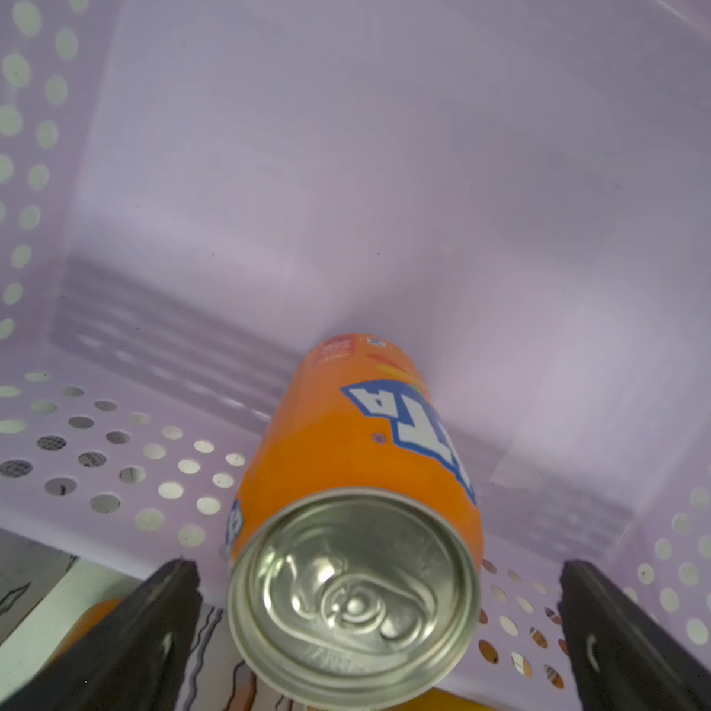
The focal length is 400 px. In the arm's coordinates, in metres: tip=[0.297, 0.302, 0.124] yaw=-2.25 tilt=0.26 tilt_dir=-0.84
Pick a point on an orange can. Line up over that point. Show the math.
Orange can: at (353, 539)
Spot straight below the gripper: (381, 582)
Gap right in the image ≈ -0.006 m
Gap up in the image ≈ 0.017 m
Image right, in the arm's axes = (cos(yaw), sin(yaw)) = (cos(-2.25), sin(-2.25)) = (-0.628, -0.778)
Image up, in the arm's axes = (-sin(yaw), cos(yaw)) = (0.778, -0.628)
Move = gap right × image right + gap up × image up = -0.006 × (-0.628, -0.778) + 0.017 × (0.778, -0.628) = (0.017, -0.006) m
Target = tip + move = (0.297, 0.302) + (0.017, -0.006) = (0.314, 0.296) m
Length of the move = √(0.017² + (-0.006)²) = 0.018 m
Lined up already (within 0.02 m)? 0.018 < 0.02, so yes
